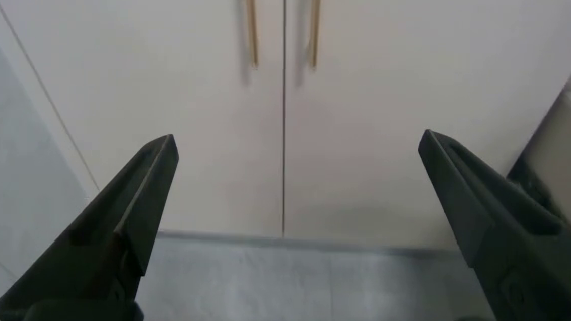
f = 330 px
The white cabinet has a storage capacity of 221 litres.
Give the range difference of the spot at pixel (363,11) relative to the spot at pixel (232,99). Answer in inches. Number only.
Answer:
-3.8
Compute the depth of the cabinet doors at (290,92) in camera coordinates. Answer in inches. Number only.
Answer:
19.7
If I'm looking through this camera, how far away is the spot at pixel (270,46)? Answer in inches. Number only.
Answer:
17.8
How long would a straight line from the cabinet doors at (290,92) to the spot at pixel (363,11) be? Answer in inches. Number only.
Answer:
5.9
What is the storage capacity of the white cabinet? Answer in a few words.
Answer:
221 litres
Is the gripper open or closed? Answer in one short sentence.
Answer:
The gripper is open.
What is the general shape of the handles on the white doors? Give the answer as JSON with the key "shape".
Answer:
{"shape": "long thin bar"}
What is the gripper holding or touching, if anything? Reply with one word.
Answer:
Nothing
